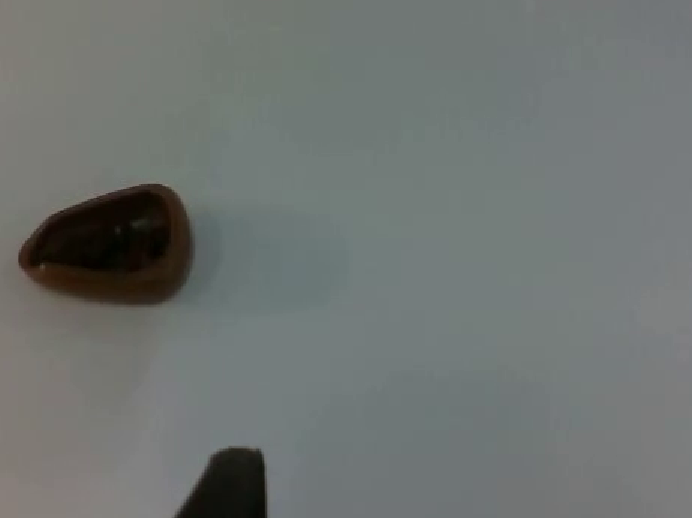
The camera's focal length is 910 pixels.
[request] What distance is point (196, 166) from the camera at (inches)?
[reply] 22.2 in
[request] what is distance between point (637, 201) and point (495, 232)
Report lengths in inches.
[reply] 3.2 in
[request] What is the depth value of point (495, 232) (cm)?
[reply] 51.4 cm
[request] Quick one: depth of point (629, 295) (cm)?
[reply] 48.1 cm
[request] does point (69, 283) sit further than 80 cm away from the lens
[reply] No
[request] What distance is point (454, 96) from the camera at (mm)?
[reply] 591 mm
